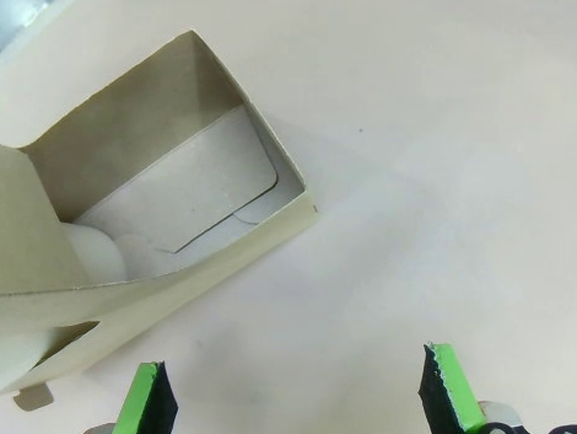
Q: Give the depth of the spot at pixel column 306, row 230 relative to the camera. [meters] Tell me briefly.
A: The spot at pixel column 306, row 230 is at a depth of 0.245 meters.
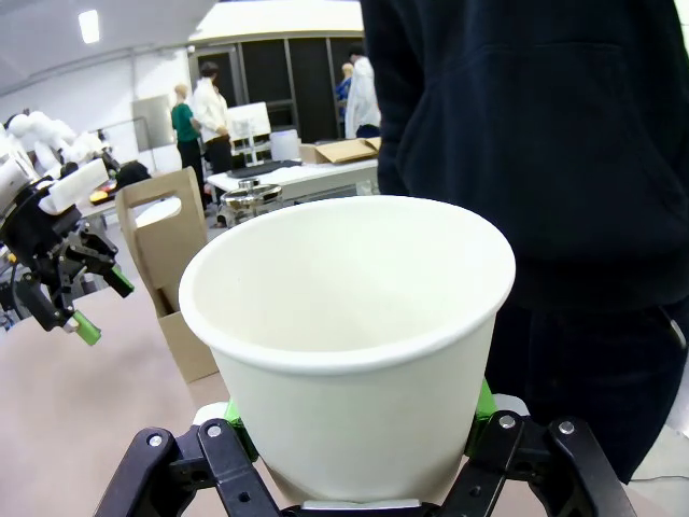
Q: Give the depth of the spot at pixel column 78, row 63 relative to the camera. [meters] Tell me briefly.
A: The spot at pixel column 78, row 63 is at a depth of 4.444 meters.
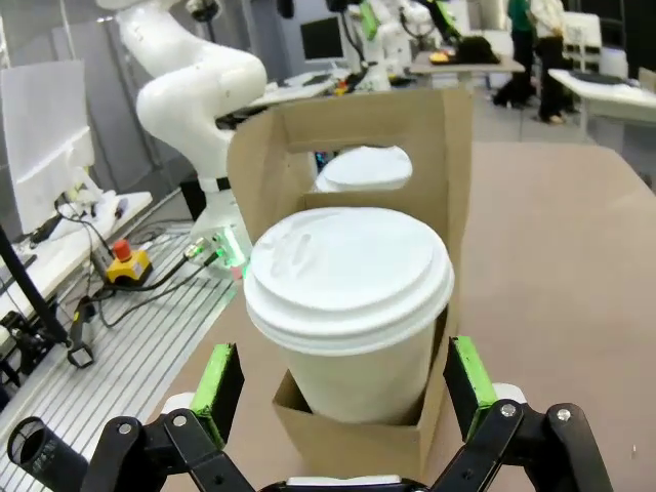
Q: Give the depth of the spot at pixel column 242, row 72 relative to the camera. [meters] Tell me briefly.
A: The spot at pixel column 242, row 72 is at a depth of 0.606 meters.
